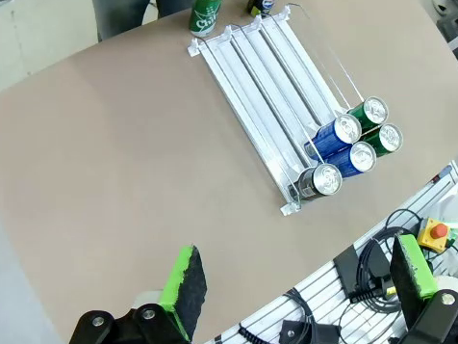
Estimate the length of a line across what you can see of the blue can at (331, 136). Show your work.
Physical size ≈ 4.8 cm
Edge pixels: (325, 126), (340, 149)
Apparent size = √((340 − 325)² + (149 − 126)²) = 27 px
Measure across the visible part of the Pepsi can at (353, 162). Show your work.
Physical size ≈ 4.6 cm
Edge pixels: (346, 148), (359, 173)
Apparent size = √((359 − 346)² + (173 − 148)²) = 28 px
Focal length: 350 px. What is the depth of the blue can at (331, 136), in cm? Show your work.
Distance = focal length × physical size ÷ apparent size = 350 × 4.8 ÷ 27 = 62.2 cm
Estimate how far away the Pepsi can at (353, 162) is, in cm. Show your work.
Distance = focal length × physical size ÷ apparent size = 350 × 4.6 ÷ 28 = 57.5 cm
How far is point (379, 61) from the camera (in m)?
0.818
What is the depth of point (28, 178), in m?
0.523
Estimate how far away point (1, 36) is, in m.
1.324
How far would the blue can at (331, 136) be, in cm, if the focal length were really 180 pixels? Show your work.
Distance = focal length × physical size ÷ apparent size = 180 × 4.8 ÷ 27 = 32.0 cm
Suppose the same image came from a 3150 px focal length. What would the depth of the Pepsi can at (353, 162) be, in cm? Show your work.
Distance = focal length × physical size ÷ apparent size = 3150 × 4.6 ÷ 28 = 517.5 cm
